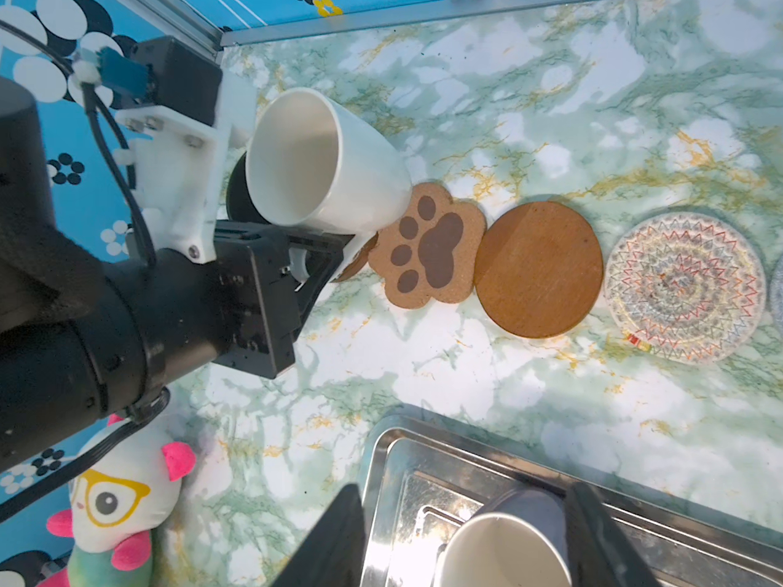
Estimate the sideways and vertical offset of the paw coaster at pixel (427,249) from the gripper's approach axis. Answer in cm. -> Go 2.6cm to the left and 7.2cm down.
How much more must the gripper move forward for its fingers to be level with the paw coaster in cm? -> The paw coaster: 30.3cm.
